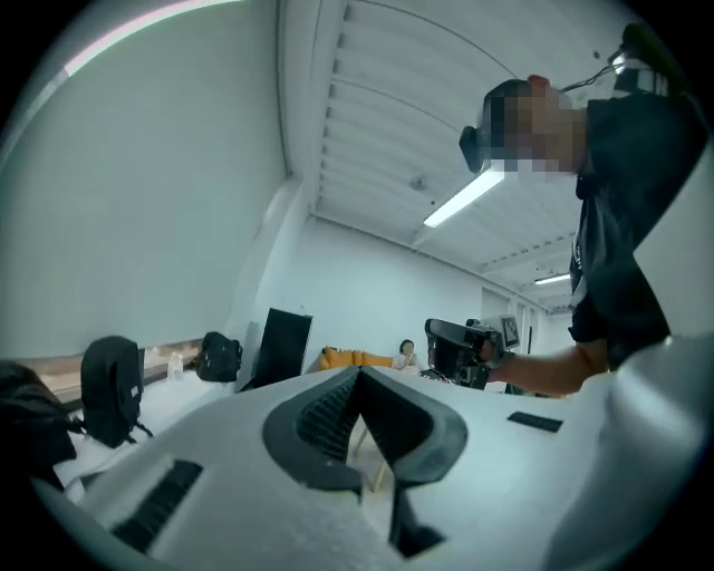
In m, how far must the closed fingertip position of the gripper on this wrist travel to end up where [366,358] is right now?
2.54

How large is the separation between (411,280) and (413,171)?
180.3 cm

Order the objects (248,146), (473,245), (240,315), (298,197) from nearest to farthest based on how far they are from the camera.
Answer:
(248,146) < (240,315) < (298,197) < (473,245)

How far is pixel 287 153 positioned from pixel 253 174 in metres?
0.60

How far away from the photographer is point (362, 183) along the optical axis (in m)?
2.10

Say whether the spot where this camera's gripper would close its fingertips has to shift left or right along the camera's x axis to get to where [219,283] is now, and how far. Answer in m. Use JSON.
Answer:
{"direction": "left", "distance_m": 1.094}

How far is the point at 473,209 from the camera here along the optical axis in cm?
192.3

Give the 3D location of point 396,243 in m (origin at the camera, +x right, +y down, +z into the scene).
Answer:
(0.744, -0.743, 3.027)

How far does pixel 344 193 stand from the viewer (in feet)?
7.75

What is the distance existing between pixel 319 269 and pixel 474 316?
10.848 ft

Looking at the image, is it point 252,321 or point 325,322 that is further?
point 325,322

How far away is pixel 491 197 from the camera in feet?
5.37

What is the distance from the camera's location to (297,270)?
256.0 centimetres

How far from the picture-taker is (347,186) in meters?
2.21

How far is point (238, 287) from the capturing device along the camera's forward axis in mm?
1414

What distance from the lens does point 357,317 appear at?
103.70 inches

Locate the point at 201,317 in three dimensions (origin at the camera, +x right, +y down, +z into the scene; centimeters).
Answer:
(-112.0, 24.4, 95.0)

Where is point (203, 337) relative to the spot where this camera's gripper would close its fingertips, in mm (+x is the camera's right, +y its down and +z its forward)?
(-1179, 360, 884)

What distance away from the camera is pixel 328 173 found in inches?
79.78

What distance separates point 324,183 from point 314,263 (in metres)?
1.24

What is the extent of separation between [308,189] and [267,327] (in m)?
1.82

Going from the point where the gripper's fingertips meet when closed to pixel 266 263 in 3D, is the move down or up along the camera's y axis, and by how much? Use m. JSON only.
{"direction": "up", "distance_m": 0.249}

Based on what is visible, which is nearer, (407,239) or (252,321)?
(252,321)

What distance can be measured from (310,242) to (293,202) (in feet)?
3.11

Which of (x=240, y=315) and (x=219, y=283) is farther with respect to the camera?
(x=240, y=315)

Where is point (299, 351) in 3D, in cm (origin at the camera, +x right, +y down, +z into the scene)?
(-50.4, 60.6, 139.0)

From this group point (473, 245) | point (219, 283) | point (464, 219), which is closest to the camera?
point (219, 283)
